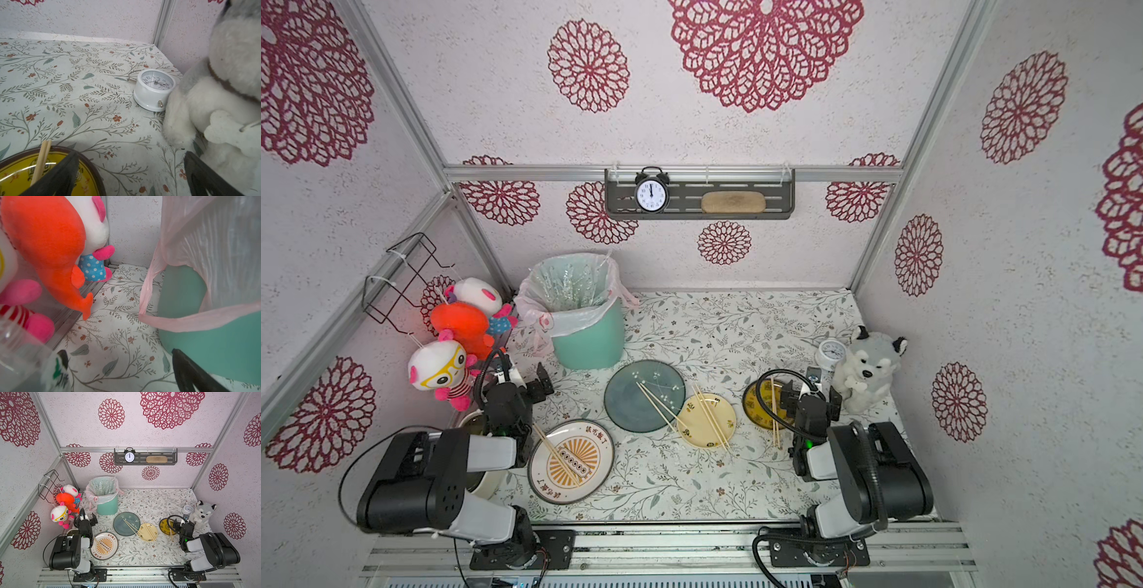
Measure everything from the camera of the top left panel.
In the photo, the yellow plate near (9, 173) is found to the left of the gripper.
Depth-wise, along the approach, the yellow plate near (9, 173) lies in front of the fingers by 0.9 cm.
